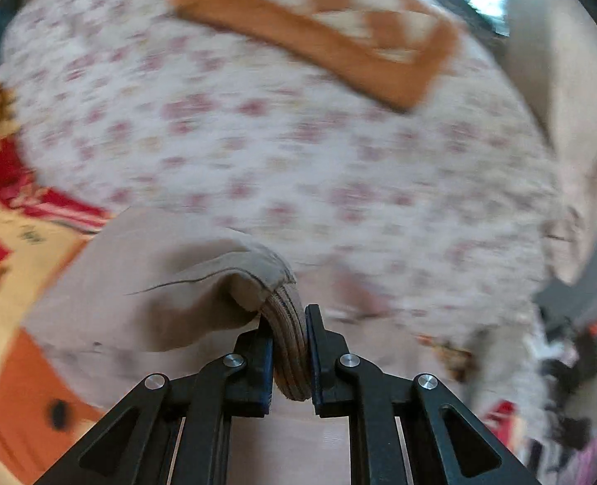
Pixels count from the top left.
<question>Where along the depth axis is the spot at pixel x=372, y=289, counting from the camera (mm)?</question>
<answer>368 millimeters.</answer>
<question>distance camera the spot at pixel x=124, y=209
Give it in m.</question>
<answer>0.300 meters.</answer>
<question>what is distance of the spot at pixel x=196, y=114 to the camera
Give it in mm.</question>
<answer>291 millimeters.</answer>
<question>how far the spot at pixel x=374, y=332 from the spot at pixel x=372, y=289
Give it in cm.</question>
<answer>6.5 centimeters.</answer>
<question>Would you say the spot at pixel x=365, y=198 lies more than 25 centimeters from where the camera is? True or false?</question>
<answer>True.</answer>
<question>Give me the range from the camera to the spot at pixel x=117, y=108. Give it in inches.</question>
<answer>10.4 inches.</answer>
